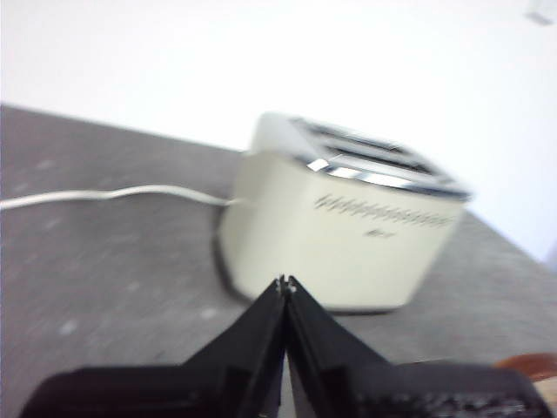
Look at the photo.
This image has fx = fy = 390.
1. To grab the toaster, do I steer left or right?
Right
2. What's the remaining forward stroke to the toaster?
232 millimetres
